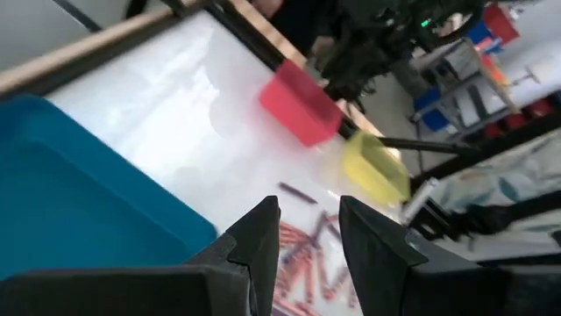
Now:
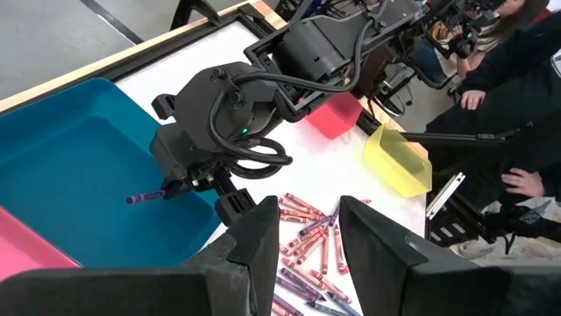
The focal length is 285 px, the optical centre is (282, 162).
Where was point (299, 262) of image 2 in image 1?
[283, 294]
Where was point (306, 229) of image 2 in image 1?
[289, 255]
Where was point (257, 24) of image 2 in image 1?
[230, 16]
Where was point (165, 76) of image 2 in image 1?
[121, 82]
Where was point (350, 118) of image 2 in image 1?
[330, 125]
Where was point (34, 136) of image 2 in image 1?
out of view
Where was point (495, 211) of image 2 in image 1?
[461, 212]
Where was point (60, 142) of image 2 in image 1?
out of view
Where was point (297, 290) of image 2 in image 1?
out of view
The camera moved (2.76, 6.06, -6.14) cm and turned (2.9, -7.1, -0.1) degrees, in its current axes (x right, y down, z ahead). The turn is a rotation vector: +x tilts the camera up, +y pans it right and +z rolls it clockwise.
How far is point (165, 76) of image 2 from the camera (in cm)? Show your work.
Same point in image 1: (121, 82)
Lens distortion: small
Corrected for the turn = (121, 82) rotated by (-2.9, 7.1, 0.1) degrees = (166, 101)
Parallax in y = 101 - 76 = 25 px
Pixels from centre = 101 - 162 = -61 px
Depth = (focal length × move down - pixels from centre × move ahead) / parallax = (285 × 6.06 - (-61) × (-6.14)) / 25 = (1727.1 - 374.54) / 25 = 1352.56 / 25 = 54.1 cm
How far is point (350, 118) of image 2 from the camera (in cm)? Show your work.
Same point in image 1: (330, 125)
Lens distortion: small
Corrected for the turn = (330, 125) rotated by (-2.9, 7.1, 0.1) degrees = (367, 139)
Parallax in y = 139 - 118 = 21 px
Pixels from centre = 139 - 162 = -23 px
Depth = (focal length × move down - pixels from centre × move ahead) / parallax = (285 × 6.06 - (-23) × (-6.14)) / 21 = (1727.1 - 141.22) / 21 = 1585.88 / 21 = 75.5 cm
